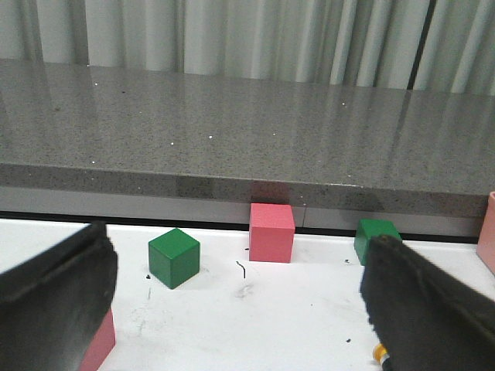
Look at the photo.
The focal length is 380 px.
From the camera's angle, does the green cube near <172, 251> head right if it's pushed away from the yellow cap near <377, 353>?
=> no
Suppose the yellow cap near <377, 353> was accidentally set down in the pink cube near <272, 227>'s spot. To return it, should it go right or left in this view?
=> right
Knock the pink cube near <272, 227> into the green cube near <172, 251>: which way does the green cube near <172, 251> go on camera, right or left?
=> left
